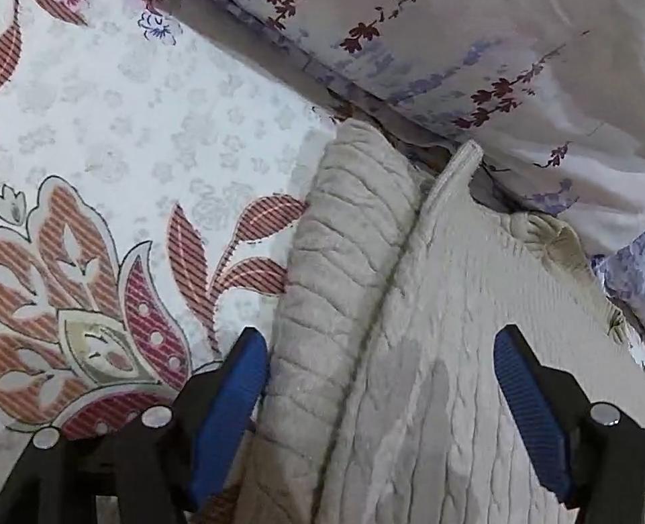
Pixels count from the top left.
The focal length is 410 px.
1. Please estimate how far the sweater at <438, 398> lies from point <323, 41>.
The distance separating the sweater at <438, 398> and point <323, 41> is roughly 15.4 cm.
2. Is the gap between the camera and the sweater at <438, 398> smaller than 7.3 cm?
Nope
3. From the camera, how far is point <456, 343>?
As far as I can tell, point <456, 343> is 16.4 cm from the camera.
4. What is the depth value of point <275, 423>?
The distance from the camera to point <275, 423> is 11.2 cm.
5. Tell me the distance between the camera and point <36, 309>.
The depth of point <36, 309> is 9.3 cm.
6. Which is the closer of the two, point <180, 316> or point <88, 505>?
Measured from the camera, the closer of point <180, 316> and point <88, 505> is point <88, 505>.
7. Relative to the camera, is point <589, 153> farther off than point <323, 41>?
Yep
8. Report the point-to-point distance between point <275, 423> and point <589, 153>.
Measured point to point, point <275, 423> and point <589, 153> are 20.6 cm apart.
